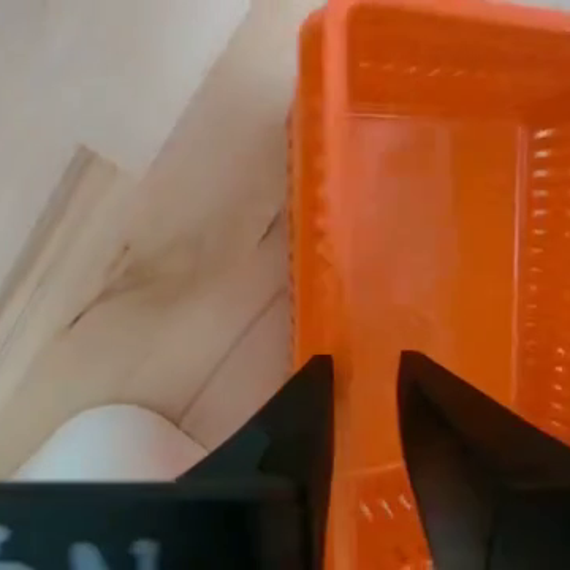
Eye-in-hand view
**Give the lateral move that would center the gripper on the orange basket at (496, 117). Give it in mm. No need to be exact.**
53 right

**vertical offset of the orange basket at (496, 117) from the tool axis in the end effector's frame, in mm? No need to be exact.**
49 up

